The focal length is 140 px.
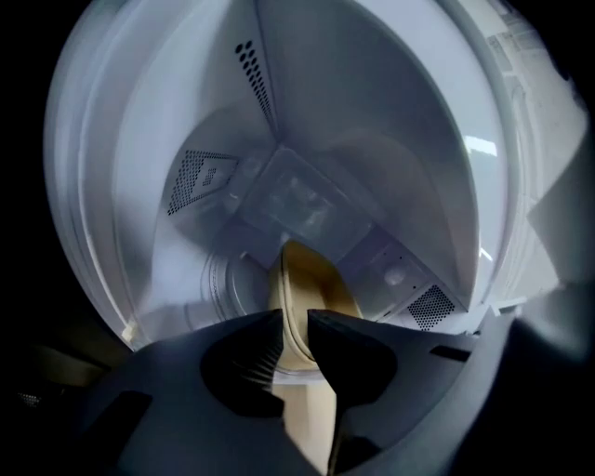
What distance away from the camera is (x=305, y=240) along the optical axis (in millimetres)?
337

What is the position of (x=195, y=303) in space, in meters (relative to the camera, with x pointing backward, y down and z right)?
(-0.117, 0.065, -0.103)

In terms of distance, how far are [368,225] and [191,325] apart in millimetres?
383

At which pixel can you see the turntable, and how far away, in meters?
[237, 283], 0.173 meters

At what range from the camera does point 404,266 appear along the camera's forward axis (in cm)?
22.6

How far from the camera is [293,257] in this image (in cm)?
21.6

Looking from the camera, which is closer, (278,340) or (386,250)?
(278,340)

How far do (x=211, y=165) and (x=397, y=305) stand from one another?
0.33 metres

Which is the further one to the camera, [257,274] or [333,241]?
[333,241]

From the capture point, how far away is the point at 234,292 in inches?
6.29

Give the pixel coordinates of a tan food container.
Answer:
(311, 283)

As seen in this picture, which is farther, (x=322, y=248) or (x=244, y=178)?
(x=322, y=248)

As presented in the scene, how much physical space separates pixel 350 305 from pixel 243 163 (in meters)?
0.27

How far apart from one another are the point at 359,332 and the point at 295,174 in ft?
0.91

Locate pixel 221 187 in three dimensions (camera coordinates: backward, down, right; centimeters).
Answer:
(-19.2, -8.0, -11.5)

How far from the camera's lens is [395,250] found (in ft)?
0.84

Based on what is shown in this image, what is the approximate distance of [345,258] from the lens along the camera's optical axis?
36.1cm

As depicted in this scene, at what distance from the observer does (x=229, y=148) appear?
128 mm

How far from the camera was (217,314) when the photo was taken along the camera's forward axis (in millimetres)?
125
